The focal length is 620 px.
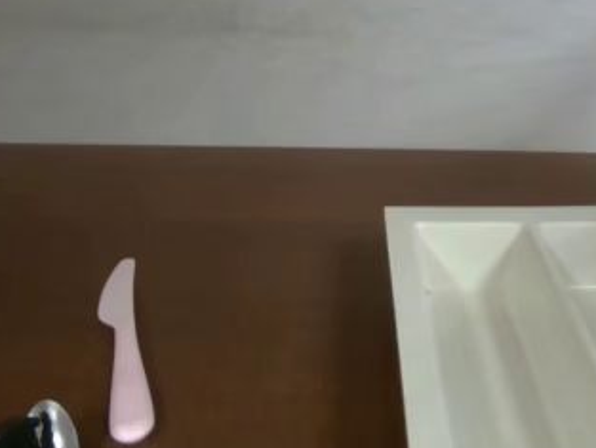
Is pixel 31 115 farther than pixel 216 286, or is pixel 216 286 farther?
pixel 31 115

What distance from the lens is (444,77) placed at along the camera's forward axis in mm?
576

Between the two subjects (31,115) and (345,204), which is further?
(31,115)

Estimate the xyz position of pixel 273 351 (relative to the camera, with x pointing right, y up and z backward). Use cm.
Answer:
(-1.4, -7.5, -36.6)

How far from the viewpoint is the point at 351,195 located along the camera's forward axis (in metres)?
0.532

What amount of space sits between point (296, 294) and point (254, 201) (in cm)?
14.1

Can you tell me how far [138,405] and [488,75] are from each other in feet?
1.403

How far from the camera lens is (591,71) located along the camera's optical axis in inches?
21.82

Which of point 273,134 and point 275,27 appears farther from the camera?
point 273,134

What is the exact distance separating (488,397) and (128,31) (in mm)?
463

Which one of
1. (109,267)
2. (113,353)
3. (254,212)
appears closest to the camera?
(113,353)

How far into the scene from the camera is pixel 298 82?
0.597 m

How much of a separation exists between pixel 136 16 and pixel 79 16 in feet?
0.180

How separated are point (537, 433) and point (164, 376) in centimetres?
20.4

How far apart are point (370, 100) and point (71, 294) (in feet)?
1.068

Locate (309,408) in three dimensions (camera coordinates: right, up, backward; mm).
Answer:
(7, -97, -325)

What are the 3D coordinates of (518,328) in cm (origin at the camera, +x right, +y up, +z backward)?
(13.8, -6.5, -37.4)

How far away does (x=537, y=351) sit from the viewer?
352 millimetres

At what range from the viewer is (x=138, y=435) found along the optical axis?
1.017 feet

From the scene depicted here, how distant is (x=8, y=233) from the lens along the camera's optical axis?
1.656 feet

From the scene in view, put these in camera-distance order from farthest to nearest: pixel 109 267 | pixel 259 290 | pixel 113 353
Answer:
1. pixel 109 267
2. pixel 259 290
3. pixel 113 353

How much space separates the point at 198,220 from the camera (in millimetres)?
508

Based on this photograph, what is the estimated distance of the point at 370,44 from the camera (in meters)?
0.570
